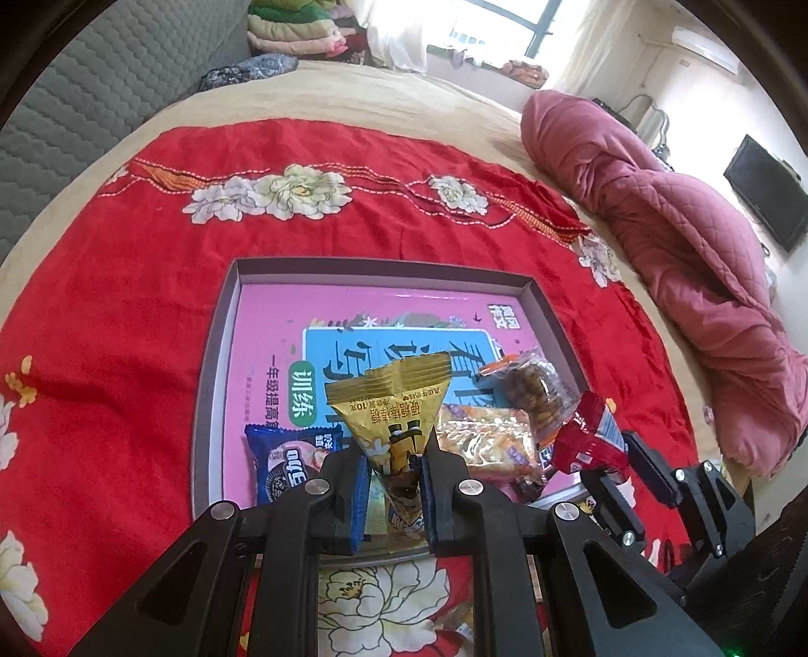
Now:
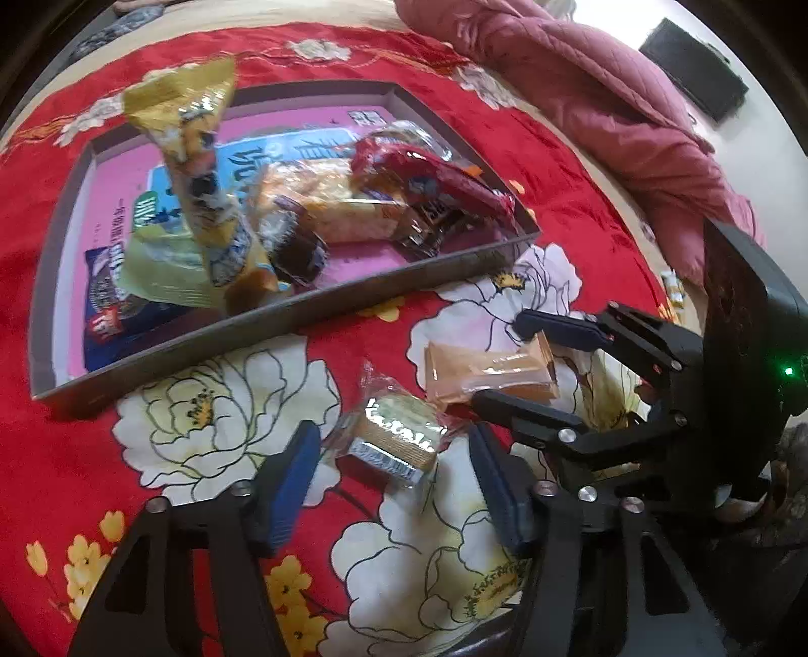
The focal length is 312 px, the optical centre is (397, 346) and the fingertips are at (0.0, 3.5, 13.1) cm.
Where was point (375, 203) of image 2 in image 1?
[516, 465]
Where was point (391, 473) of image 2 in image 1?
[468, 639]
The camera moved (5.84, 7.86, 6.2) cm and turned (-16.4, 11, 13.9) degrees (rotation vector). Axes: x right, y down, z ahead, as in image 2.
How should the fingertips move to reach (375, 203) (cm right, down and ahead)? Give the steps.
Same point in image 1: (516, 465)
Lens distortion: too large to triangulate
Estimated depth ≈ 14.6 cm
Right of the camera ≈ -1.1 cm
Down from the camera ≈ -7.2 cm
From the fingertips = (right, down, depth) − fingertips = (-1.1, -7.2, 14.6) − (0.0, 3.5, 13.1) = (-1.1, -10.7, 1.5) cm
Between the fingers? no
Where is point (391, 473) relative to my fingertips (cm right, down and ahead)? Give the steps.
Same point in image 1: (468, 639)
Lens distortion: too large to triangulate
Estimated depth ≈ 11.8 cm
Right of the camera ≈ -0.3 cm
Down from the camera ≈ 5.1 cm
From the fingertips = (right, down, depth) − fingertips = (-0.3, 5.1, 11.8) − (0.0, 3.5, 13.1) = (-0.3, 1.6, -1.3) cm
Between the fingers? maybe
